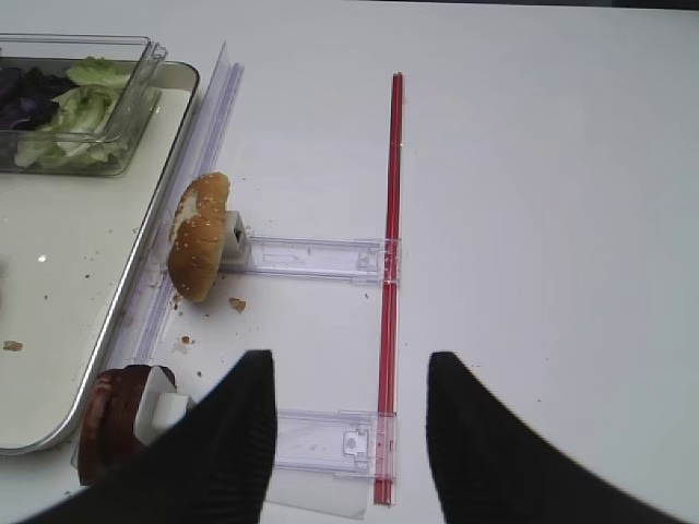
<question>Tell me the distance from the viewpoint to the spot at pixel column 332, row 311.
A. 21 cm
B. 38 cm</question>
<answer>B. 38 cm</answer>
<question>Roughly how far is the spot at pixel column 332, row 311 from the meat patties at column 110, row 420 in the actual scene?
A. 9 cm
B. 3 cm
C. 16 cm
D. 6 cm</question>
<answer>C. 16 cm</answer>
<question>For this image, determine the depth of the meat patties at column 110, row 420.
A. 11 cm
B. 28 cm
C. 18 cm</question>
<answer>B. 28 cm</answer>
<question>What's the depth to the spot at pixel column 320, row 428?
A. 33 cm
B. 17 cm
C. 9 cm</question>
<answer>A. 33 cm</answer>
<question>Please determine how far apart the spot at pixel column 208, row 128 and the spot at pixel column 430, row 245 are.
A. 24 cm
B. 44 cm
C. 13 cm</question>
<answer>A. 24 cm</answer>
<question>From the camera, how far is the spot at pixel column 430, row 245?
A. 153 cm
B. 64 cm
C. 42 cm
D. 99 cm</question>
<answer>C. 42 cm</answer>
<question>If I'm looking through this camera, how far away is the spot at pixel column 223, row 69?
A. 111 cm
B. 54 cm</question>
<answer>B. 54 cm</answer>
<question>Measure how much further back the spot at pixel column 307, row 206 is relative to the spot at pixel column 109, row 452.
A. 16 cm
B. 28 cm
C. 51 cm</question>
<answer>A. 16 cm</answer>
